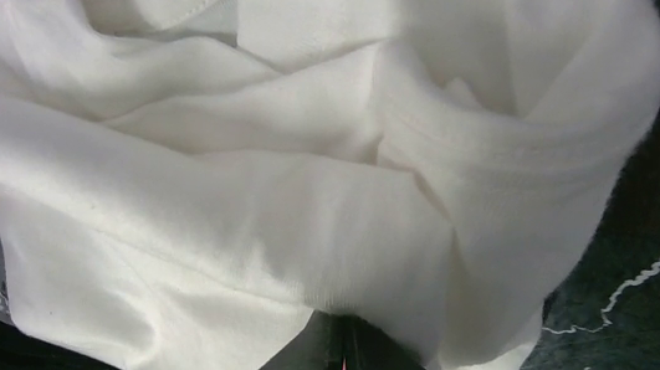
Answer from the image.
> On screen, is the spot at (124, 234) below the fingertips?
No.
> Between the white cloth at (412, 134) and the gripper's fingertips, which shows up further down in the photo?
The gripper's fingertips are further down in the photo.
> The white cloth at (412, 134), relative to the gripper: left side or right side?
Right, judging by the image.
